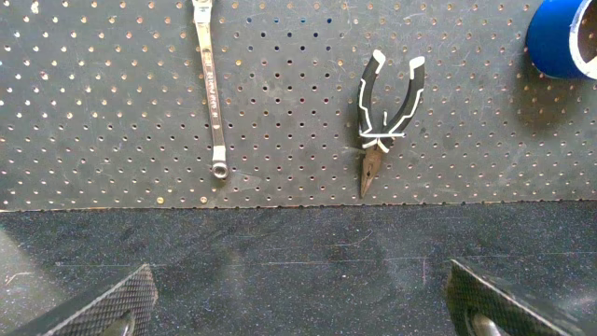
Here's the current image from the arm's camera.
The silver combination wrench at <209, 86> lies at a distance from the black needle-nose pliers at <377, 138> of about 17.9 cm.
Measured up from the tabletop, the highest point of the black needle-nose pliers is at 17.5 cm.
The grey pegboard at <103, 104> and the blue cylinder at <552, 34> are 44.8 cm apart.
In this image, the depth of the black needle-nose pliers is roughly 30.3 cm.
